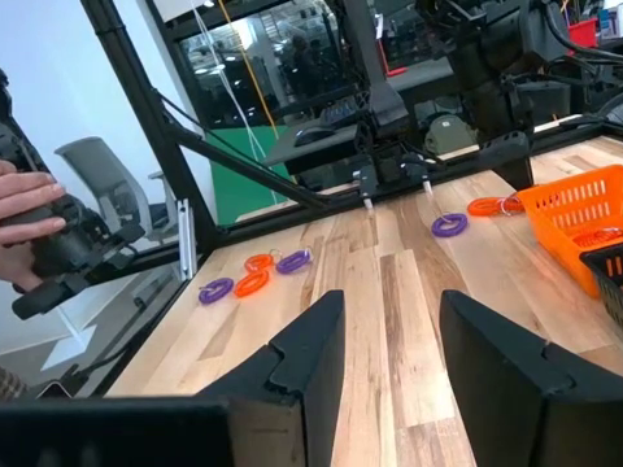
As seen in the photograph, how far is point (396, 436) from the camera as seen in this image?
28.5cm

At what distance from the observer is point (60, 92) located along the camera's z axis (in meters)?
2.82

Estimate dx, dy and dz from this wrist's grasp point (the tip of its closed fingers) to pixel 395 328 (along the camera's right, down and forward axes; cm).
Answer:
(5.7, 7.1, 28.7)

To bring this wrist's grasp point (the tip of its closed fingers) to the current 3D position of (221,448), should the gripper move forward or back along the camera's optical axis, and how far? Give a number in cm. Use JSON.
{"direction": "back", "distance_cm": 7.0}

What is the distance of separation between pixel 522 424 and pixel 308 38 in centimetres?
326.6

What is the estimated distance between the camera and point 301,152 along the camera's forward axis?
1.09 meters

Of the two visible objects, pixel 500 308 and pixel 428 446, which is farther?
pixel 500 308

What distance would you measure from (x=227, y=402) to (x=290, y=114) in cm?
329.6

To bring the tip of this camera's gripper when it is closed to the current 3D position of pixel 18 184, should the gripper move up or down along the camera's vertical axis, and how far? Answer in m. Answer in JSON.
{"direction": "up", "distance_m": 0.062}

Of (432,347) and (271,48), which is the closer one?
(432,347)

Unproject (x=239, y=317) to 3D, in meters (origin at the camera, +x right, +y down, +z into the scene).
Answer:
(-0.086, 0.102, 0.529)

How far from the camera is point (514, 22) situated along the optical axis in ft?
1.27

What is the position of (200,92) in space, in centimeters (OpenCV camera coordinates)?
(-80.0, -102.9, 319.5)

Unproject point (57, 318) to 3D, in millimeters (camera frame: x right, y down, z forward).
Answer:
(-1633, 552, 2916)

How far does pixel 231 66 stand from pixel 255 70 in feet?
0.55

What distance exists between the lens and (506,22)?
0.39 metres

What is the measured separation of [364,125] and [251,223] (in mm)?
290

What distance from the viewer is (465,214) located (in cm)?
55.4

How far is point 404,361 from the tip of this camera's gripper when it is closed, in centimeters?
26.3

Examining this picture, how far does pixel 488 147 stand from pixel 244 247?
18.20 inches

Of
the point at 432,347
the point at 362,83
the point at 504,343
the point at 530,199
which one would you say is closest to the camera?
the point at 504,343

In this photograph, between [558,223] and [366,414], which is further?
[558,223]

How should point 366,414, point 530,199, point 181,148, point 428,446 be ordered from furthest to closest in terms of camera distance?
point 181,148
point 530,199
point 366,414
point 428,446

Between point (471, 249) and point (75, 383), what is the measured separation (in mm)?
447

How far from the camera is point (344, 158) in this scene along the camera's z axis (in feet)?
3.55

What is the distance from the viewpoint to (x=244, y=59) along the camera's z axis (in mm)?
3079

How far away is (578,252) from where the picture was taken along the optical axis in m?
0.31
